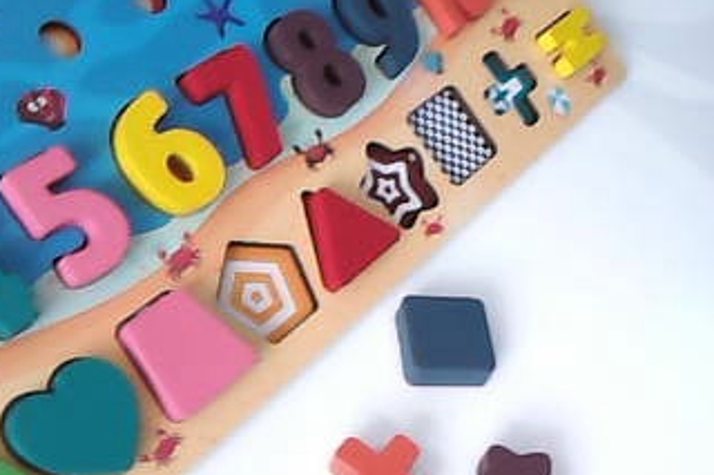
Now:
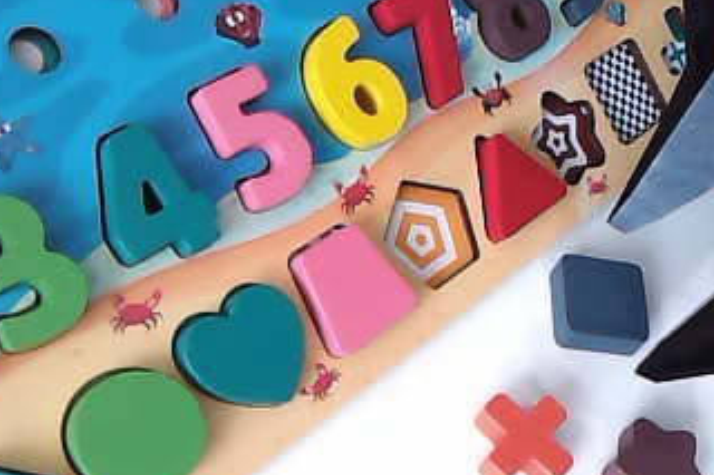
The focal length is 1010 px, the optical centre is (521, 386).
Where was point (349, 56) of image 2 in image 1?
[158, 128]
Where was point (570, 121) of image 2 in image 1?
[399, 168]
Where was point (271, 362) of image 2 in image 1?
[107, 433]
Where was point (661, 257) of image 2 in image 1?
[504, 289]
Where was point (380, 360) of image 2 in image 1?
[223, 418]
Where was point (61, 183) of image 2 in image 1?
out of view
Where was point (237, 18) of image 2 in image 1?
[39, 104]
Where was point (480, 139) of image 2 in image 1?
[307, 194]
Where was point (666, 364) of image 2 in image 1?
moved
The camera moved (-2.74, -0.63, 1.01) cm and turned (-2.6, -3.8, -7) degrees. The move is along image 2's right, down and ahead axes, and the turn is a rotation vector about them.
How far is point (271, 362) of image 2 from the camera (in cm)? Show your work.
In image 1: (107, 433)
Lens distortion: small
With the camera's turn undone = (107, 433) rotated by (2.6, 3.8, 7) degrees = (183, 341)
Shift in x = 183 - 271 = -88 px
Pixels from centre = 183 - 521 = -338 px
Depth = (focal length × move right - pixels from centre × move ahead) / shift = (1010 × (-2.74) - (-338) × 1.01) / (-88) = (-2767.4 - (-341.38)) / (-88) = -2426.02 / (-88) = 27.6 cm
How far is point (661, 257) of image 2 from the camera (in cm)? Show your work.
In image 1: (504, 289)
Lens distortion: small
With the camera's turn undone = (504, 289) rotated by (2.6, 3.8, 7) degrees = (586, 245)
Shift in x = 586 - 661 = -75 px
Pixels from centre = 586 - 521 = 65 px
Depth = (focal length × move right - pixels from centre × move ahead) / shift = (1010 × (-2.74) - 65 × 1.01) / (-75) = (-2767.4 - 65.65) / (-75) = -2833.05 / (-75) = 37.8 cm
